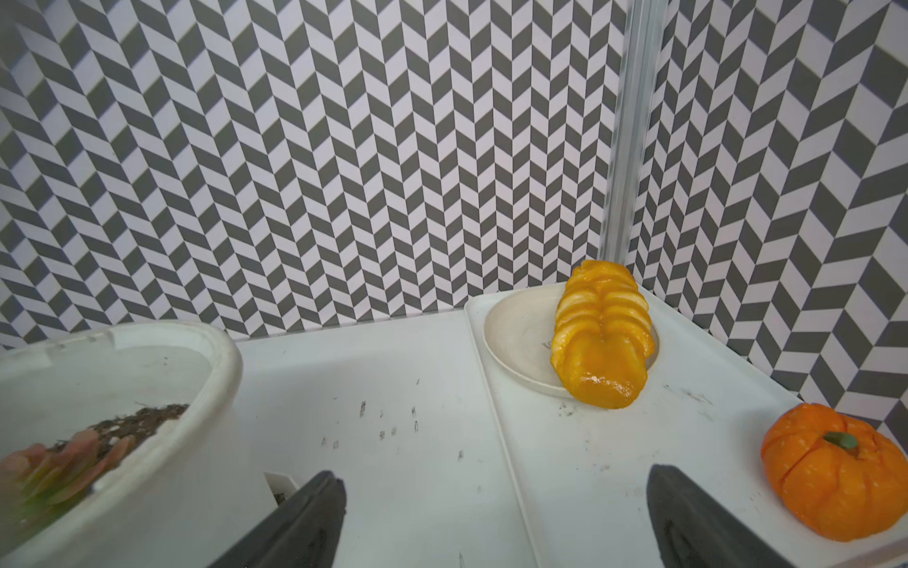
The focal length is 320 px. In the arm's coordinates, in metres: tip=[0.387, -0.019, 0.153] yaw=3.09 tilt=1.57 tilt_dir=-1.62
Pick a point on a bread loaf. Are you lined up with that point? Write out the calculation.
Bread loaf: at (599, 344)
Going straight down, the gripper lands: below the picture
Error right in the picture ≈ 0.105 m
Error up in the picture ≈ 0.173 m
Picture right, in the arm's axes = (cos(yaw), sin(yaw)) = (cos(3.09), sin(3.09)) = (-0.999, 0.052)
Picture up, in the arm's axes = (-sin(yaw), cos(yaw)) = (-0.052, -0.999)
Move = error right * picture right + error up * picture up = 0.105 * (-0.999, 0.052) + 0.173 * (-0.052, -0.999) = (-0.114, -0.167) m
Goal = tip + move = (0.387, -0.019) + (-0.114, -0.167) = (0.273, -0.186) m
Length of the move = sqrt((-0.114)^2 + (-0.167)^2) = 0.202 m
Lined up (within 0.02 m)? 0.202 >= 0.02, so no
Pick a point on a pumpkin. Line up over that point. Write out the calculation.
Pumpkin: at (835, 486)
Going straight down, the gripper lands: below the picture
Error right in the picture ≈ 0.217 m
Error up in the picture ≈ 0.064 m
Picture right, in the arm's axes = (cos(yaw), sin(yaw)) = (cos(3.09), sin(3.09)) = (-0.999, 0.052)
Picture up, in the arm's axes = (-sin(yaw), cos(yaw)) = (-0.052, -0.999)
Move = error right * picture right + error up * picture up = 0.217 * (-0.999, 0.052) + 0.064 * (-0.052, -0.999) = (-0.220, -0.053) m
Goal = tip + move = (0.387, -0.019) + (-0.220, -0.053) = (0.167, -0.072) m
Length of the move = sqrt((-0.220)^2 + (-0.053)^2) = 0.226 m
Lined up already (within 0.02 m)? 0.226 >= 0.02, so no
